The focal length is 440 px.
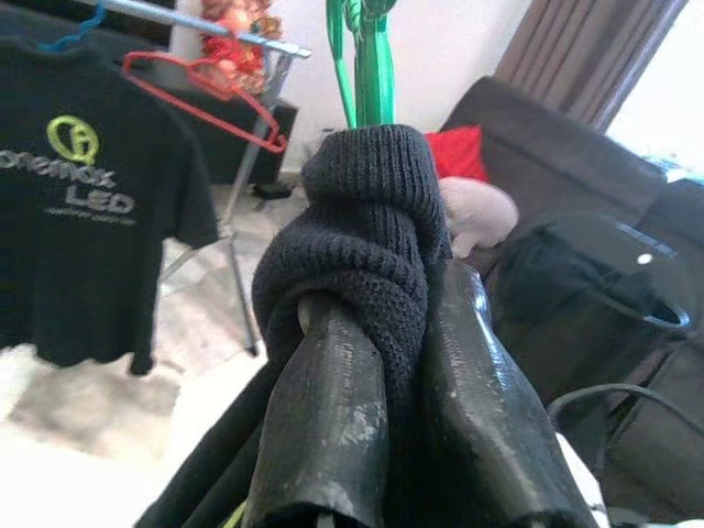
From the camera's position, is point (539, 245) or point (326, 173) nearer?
point (326, 173)

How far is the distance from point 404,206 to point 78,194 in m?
0.81

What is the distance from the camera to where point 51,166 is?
706 millimetres

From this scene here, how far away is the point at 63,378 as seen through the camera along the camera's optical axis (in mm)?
1004

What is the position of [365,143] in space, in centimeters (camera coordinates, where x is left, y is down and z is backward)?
(-0.2, -2.4, -8.4)

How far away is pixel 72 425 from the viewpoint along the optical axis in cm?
92.7

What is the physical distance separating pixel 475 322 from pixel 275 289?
0.04m

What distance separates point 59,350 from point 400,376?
1.06 meters

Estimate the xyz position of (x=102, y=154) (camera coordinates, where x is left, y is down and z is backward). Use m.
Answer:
(0.402, -0.184, -0.702)

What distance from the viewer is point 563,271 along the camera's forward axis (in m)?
0.82

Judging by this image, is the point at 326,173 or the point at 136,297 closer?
the point at 326,173

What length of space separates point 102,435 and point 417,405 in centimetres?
107.5

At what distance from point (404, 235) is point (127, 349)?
1013 millimetres

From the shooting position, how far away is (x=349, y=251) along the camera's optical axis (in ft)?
0.25

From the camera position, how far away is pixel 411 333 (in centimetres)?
6.9

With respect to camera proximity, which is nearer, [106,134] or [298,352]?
[298,352]

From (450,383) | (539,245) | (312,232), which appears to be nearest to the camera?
(450,383)

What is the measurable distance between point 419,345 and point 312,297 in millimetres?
21

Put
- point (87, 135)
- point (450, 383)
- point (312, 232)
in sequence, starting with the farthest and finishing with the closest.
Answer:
1. point (87, 135)
2. point (312, 232)
3. point (450, 383)

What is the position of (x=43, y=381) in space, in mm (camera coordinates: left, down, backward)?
(698, 253, -986)

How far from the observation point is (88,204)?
2.438ft

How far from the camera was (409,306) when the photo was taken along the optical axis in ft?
0.23

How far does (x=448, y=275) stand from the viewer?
0.09m
